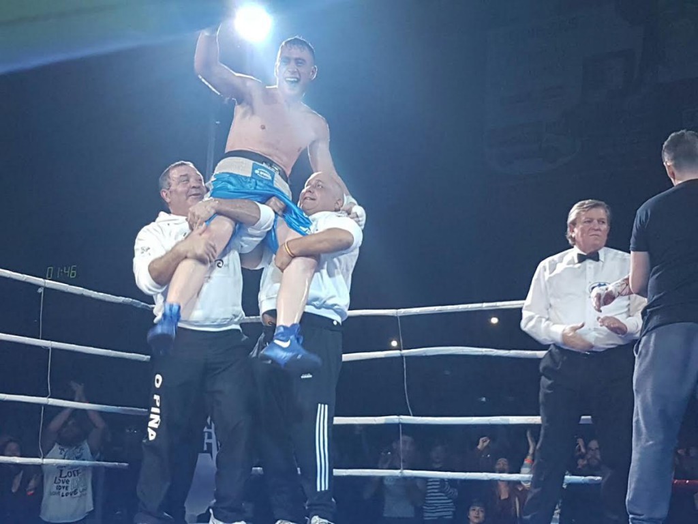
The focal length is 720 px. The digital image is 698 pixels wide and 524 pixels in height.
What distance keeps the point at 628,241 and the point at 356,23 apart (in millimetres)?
2172

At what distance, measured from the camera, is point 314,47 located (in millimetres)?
4695

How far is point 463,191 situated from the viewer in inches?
184

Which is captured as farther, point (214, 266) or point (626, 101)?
point (626, 101)

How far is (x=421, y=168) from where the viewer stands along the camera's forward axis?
4766mm

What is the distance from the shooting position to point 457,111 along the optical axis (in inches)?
180

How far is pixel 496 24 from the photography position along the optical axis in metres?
4.29

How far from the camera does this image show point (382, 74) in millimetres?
4738

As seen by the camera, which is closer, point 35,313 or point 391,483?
point 391,483

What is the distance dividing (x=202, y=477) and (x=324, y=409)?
31.0 inches

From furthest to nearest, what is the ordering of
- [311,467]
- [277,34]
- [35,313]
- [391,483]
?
[35,313] > [277,34] > [391,483] > [311,467]

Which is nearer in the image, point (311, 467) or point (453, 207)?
point (311, 467)

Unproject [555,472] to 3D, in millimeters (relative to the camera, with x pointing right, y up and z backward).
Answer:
(613, -623, -2129)

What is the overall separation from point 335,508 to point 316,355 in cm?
44

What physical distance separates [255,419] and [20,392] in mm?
4019

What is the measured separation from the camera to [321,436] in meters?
2.10

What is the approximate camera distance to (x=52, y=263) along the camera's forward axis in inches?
226

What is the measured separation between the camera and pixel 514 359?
17.0ft

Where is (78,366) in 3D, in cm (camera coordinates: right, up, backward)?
(-209, -80, -555)

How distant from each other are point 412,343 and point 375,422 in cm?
307

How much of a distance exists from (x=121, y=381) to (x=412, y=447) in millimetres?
2767

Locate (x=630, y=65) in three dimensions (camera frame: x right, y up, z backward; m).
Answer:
(1.53, 1.06, -3.90)

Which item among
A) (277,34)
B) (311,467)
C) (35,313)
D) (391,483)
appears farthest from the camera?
(35,313)
